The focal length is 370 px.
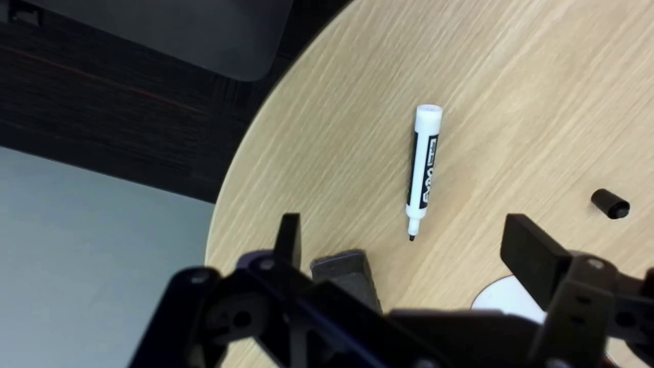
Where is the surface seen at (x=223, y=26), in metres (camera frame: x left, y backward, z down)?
(0.067, -0.237, -0.101)

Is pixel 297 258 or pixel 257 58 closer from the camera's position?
pixel 297 258

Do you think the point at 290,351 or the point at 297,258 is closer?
the point at 290,351

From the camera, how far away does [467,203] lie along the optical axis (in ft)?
1.061

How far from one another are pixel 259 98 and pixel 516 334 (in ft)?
3.213

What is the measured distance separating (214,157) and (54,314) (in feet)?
1.824

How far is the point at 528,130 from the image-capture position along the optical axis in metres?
0.295

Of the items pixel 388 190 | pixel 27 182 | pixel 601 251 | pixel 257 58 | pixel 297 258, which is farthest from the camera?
pixel 27 182

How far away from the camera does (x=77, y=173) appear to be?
0.942 m

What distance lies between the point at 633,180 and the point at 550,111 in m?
0.108

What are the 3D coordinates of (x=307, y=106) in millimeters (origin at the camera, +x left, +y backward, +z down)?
(16, -276, -58)

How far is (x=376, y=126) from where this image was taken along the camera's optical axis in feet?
0.940

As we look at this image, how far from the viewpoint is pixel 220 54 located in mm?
245

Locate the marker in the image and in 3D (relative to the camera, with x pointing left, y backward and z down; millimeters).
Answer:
(422,158), at (-70, -282, -21)

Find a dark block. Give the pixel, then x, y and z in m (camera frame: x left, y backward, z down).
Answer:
(348,271), at (-0.016, -0.320, 0.073)

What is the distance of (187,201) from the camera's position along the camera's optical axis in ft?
3.306

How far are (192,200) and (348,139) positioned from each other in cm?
83.1

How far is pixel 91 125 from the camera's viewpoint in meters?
1.009

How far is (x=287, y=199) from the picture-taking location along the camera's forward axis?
313 mm

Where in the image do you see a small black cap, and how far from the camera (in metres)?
[609,203], 0.307 metres
